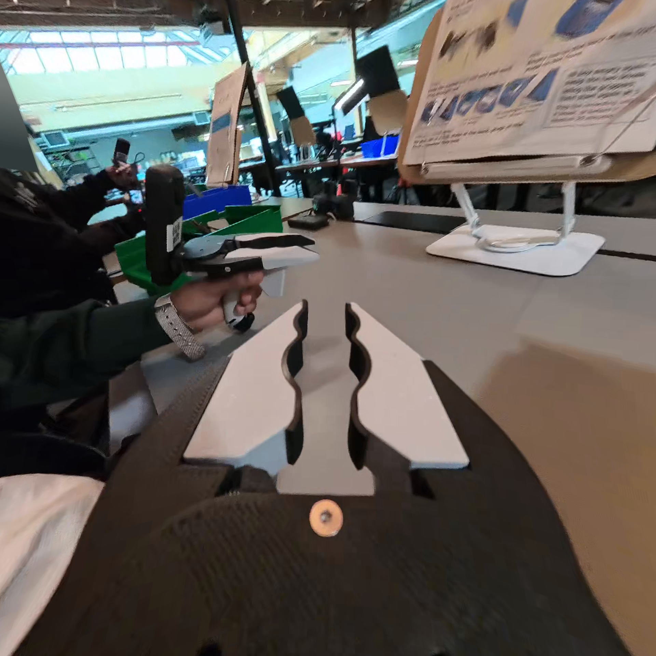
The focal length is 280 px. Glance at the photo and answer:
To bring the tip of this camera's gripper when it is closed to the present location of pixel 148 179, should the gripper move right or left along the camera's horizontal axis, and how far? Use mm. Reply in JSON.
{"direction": "left", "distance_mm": 171}

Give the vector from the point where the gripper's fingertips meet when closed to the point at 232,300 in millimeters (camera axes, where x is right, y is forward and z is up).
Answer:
(-119, 190, 20)

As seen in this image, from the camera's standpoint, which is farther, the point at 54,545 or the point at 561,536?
the point at 54,545

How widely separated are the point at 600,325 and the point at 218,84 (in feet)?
5.41

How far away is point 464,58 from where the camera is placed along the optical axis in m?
0.37

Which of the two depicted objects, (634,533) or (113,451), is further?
(113,451)

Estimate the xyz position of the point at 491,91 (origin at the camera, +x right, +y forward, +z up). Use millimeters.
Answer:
(206, 347, 298)

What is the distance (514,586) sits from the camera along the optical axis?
42mm

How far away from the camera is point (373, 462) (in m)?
0.07

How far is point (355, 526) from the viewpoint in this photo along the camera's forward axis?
49 mm

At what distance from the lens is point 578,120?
0.943ft

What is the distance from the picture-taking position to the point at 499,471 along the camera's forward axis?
6.1 cm

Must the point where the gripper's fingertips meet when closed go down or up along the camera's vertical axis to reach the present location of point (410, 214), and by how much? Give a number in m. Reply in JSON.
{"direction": "up", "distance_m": 0.283}

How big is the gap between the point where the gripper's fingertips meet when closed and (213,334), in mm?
305

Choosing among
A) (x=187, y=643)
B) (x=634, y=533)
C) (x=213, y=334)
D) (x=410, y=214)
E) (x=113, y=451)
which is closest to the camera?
(x=187, y=643)

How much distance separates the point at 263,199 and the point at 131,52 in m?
6.16

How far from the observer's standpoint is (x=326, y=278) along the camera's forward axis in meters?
0.50

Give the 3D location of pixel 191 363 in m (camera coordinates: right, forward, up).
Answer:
(-0.176, 0.355, -0.046)

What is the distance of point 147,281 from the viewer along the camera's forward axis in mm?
535

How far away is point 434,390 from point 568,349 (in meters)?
0.28

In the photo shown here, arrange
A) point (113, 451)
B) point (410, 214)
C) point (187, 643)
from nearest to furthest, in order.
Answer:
point (187, 643)
point (113, 451)
point (410, 214)

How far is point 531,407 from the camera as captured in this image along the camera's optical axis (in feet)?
0.74

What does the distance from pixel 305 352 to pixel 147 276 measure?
45.1 cm

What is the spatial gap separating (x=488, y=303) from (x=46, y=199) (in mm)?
1262

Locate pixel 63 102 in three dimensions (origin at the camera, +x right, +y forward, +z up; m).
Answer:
(-4.520, 4.701, 3.855)

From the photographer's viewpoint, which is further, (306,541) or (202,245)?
(202,245)

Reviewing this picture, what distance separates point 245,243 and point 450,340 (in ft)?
0.88
